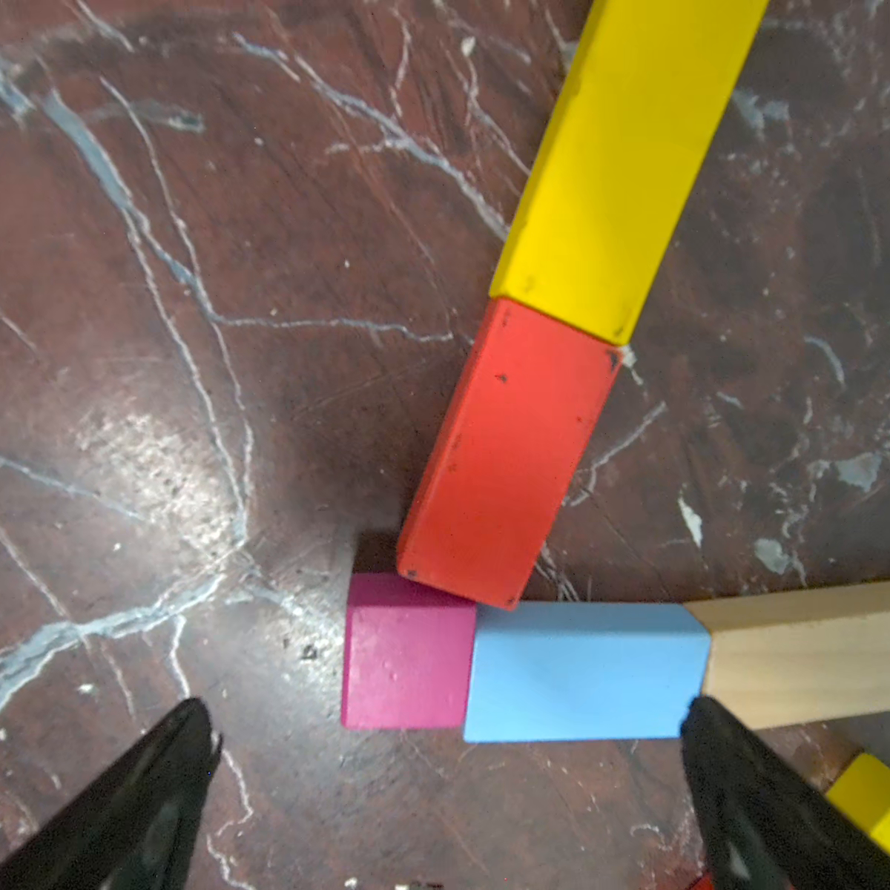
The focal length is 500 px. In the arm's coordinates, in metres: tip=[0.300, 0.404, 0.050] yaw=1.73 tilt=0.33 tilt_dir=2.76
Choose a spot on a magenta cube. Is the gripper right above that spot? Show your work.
Magenta cube: pixel (406, 655)
Spot straight below the gripper: (432, 654)
Offset right in the image ≈ -0.006 m
Offset up in the image ≈ 0.000 m
Image right, in the arm's axes = (cos(yaw), sin(yaw)) = (cos(1.73), sin(1.73)) = (-0.159, 0.987)
Image up, in the arm's axes = (-sin(yaw), cos(yaw)) = (-0.987, -0.159)
Move = offset right · image right + offset up · image up = -0.006 · (-0.159, 0.987) + 0.000 · (-0.987, -0.159) = (0.001, -0.006) m
New position = tip + move = (0.300, 0.404) + (0.001, -0.006) = (0.301, 0.398) m
Length of the move = √(0.001² + (-0.006)²) = 0.006 m
Lined up (within 0.02 m)? 0.006 < 0.02, so yes
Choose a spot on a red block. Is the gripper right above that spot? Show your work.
Red block: pixel (509, 455)
Spot straight below the gripper: (432, 654)
Offset right in the image ≈ 0.016 m
Offset up in the image ≈ 0.044 m
Image right, in the arm's axes = (cos(yaw), sin(yaw)) = (cos(1.73), sin(1.73)) = (-0.159, 0.987)
Image up, in the arm's axes = (-sin(yaw), cos(yaw)) = (-0.987, -0.159)
Move = offset right · image right + offset up · image up = 0.016 · (-0.159, 0.987) + 0.044 · (-0.987, -0.159) = (-0.046, 0.009) m
New position = tip + move = (0.300, 0.404) + (-0.046, 0.009) = (0.254, 0.413) m
Length of the move = √((-0.046)² + 0.009²) = 0.047 m
Lined up (within 0.02 m)? 0.047 ≥ 0.02, so no
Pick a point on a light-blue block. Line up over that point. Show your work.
Light-blue block: pixel (584, 670)
Spot straight below the gripper: (432, 654)
Offset right in the image ≈ 0.037 m
Offset up in the image ≈ -0.007 m
Image right, in the arm's axes = (cos(yaw), sin(yaw)) = (cos(1.73), sin(1.73)) = (-0.159, 0.987)
Image up, in the arm's axes = (-sin(yaw), cos(yaw)) = (-0.987, -0.159)
Move = offset right · image right + offset up · image up = 0.037 · (-0.159, 0.987) + (-0.007) · (-0.987, -0.159) = (0.001, 0.038) m
New position = tip + move = (0.300, 0.404) + (0.001, 0.038) = (0.301, 0.442) m
Length of the move = √(0.001² + 0.038²) = 0.038 m
Lined up already (within 0.02 m)? 0.038 ≥ 0.02, so no
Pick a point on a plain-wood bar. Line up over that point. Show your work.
Plain-wood bar: pixel (847, 655)
Spot straight below the gripper: (432, 654)
Offset right in the image ≈ 0.110 m
Offset up in the image ≈ -0.010 m
Image right, in the arm's axes = (cos(yaw), sin(yaw)) = (cos(1.73), sin(1.73)) = (-0.159, 0.987)
Image up, in the arm's axes = (-sin(yaw), cos(yaw)) = (-0.987, -0.159)
Move = offset right · image right + offset up · image up = 0.110 · (-0.159, 0.987) + (-0.010) · (-0.987, -0.159) = (-0.008, 0.110) m
New position = tip + move = (0.300, 0.404) + (-0.008, 0.110) = (0.292, 0.514) m
Length of the move = √((-0.008)² + 0.110²) = 0.110 m
Lined up already (within 0.02 m)? 0.110 ≥ 0.02, so no
